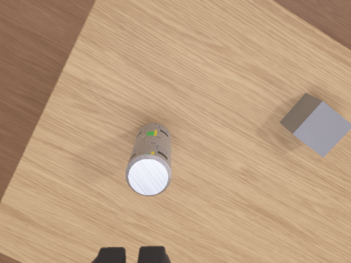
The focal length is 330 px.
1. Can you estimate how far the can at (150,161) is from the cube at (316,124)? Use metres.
0.227 m
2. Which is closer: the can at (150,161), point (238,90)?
The can at (150,161)
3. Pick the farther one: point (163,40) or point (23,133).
Point (23,133)
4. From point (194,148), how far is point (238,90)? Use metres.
0.108 m
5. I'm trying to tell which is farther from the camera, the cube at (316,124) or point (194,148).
Point (194,148)
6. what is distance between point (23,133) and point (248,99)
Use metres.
1.066 m
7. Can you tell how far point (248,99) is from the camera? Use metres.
0.483 m
